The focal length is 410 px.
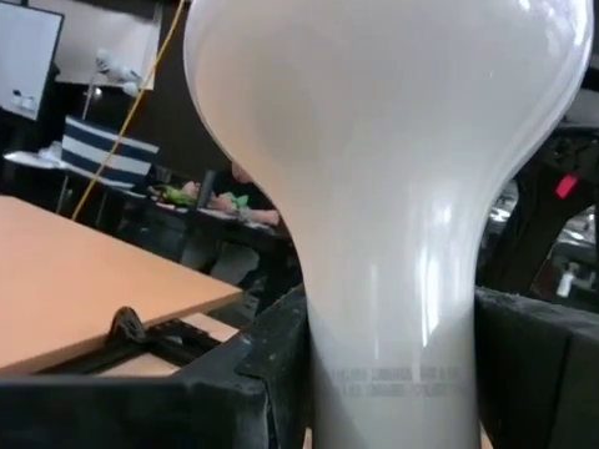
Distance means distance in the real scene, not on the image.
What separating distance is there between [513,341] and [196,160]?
293.4cm

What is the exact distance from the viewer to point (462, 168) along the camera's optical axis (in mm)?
75

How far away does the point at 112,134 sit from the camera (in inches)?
86.20

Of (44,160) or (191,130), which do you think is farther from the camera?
(191,130)

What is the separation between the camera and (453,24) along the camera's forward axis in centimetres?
6.8

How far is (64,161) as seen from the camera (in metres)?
2.333

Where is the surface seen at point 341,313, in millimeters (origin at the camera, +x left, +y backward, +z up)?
(-8, -77, -17)

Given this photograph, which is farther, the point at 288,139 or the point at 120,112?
the point at 120,112

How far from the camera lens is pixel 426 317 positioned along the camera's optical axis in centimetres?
7.3

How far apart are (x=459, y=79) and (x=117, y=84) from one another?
169.00 inches

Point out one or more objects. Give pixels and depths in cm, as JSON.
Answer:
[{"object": "lightbulb", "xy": [394, 162], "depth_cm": 7.3}]

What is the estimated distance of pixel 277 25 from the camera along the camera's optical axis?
0.071 m

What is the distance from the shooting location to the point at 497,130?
0.075m

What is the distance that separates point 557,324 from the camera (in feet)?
0.190

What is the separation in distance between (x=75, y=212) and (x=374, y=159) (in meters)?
2.569

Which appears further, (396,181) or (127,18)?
(127,18)

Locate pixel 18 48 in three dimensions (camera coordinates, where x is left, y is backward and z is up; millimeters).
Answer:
(2379, -3645, 1502)

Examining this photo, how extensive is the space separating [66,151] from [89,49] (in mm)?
2009
